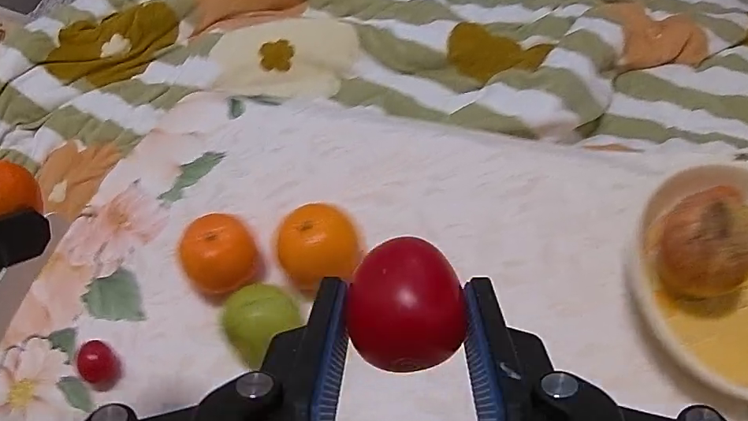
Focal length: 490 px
Say the depth of the green fruit at x=258, y=311.
A. 14.2 cm
B. 48.0 cm
C. 26.1 cm
D. 7.7 cm
-> C.
Confirm or deny: the red fruit at x=407, y=318 is wider than 4 cm.
A. No
B. Yes
-> A.
Guess how far the red fruit at x=407, y=318 is from the lens.
A. 2.7 cm
B. 5.4 cm
C. 1.4 cm
D. 10.6 cm
-> D.
